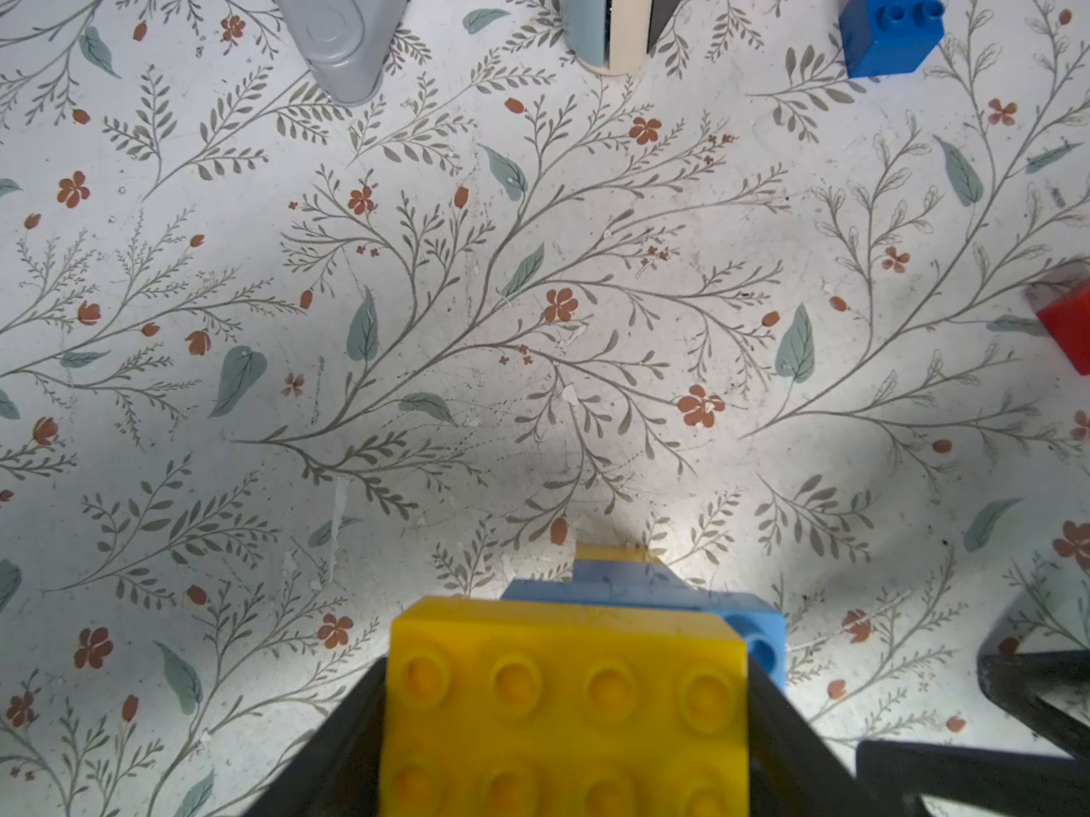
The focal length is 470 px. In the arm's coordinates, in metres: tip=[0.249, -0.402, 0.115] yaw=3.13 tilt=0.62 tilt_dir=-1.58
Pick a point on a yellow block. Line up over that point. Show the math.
Yellow block: pixel (564, 705)
Spot straight below the gripper: (556, 678)
Gap right in the image: about 0.002 m
Gap up in the image: about 0.002 m
Image right, in the arm's axes = (cos(yaw), sin(yaw)) = (cos(3.13), sin(3.13)) = (-1.000, 0.012)
Image up, in the arm's axes = (-sin(yaw), cos(yaw)) = (-0.012, -1.000)
Move = gap right * image right + gap up * image up = 0.002 * (-1.000, 0.012) + 0.002 * (-0.012, -1.000) = (-0.002, -0.002) m
Goal = tip + move = (0.249, -0.402) + (-0.002, -0.002) = (0.247, -0.404) m
Length of the move = sqrt((-0.002)^2 + (-0.002)^2) = 0.003 m
Already lined up (within 0.02 m)? 0.003 < 0.02, so yes
